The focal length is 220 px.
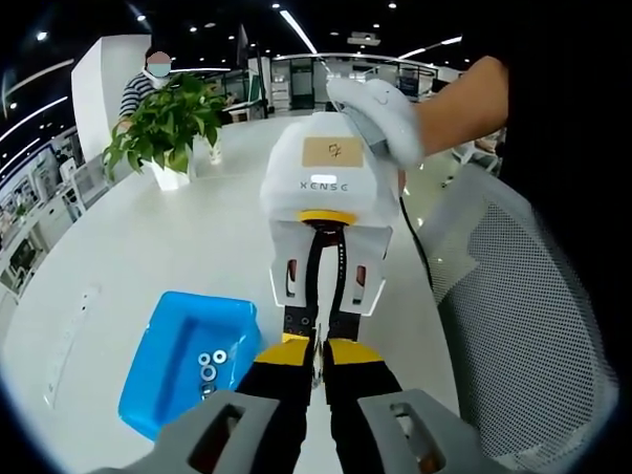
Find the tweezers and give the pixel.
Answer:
[314, 370]

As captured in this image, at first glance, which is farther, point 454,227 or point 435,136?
point 454,227

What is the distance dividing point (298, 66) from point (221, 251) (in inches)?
247.12

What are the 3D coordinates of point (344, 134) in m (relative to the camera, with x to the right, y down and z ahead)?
(0.012, -0.044, 0.088)

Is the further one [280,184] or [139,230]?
[139,230]

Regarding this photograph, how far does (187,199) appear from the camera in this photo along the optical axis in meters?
0.508

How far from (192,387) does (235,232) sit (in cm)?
27.6

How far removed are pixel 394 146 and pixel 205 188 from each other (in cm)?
58.3

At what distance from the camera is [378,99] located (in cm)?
8.2

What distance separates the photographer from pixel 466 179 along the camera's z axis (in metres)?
0.268

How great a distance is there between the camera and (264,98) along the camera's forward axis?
1674 mm

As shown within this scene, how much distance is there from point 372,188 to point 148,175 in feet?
3.422

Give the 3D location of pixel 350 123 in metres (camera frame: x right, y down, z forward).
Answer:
(0.016, -0.051, 0.090)

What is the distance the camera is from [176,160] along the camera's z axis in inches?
18.52

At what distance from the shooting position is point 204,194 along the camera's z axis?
20.46 inches

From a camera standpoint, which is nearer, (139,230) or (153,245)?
(153,245)

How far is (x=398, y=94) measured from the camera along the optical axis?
0.266ft

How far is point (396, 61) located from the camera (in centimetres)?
417.2
